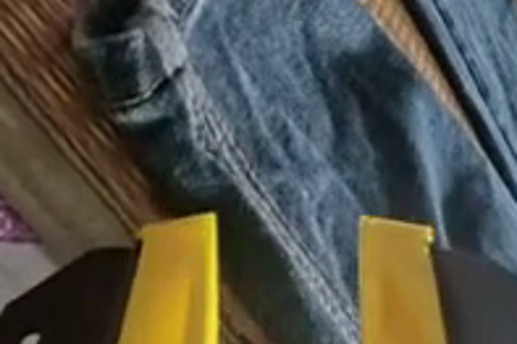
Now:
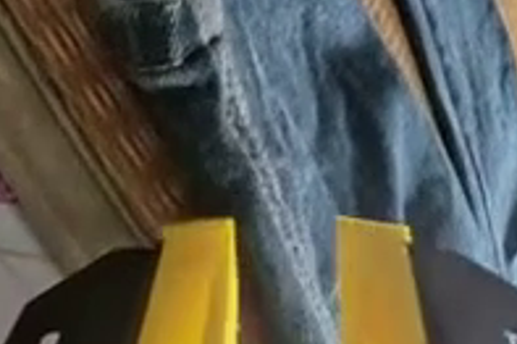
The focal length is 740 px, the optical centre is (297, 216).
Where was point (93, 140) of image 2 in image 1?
[101, 170]
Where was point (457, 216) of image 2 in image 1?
[500, 209]
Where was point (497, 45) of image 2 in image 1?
out of view
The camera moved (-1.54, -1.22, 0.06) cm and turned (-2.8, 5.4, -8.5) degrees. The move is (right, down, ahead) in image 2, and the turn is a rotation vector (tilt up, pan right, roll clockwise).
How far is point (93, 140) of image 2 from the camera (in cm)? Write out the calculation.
Match in image 1: (101, 170)
Lens distortion: too large to triangulate
Depth by eye ~ 20.5 cm
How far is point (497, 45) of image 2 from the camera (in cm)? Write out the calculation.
Match in image 1: out of view, so can't triangulate
Depth by eye ~ 65.9 cm
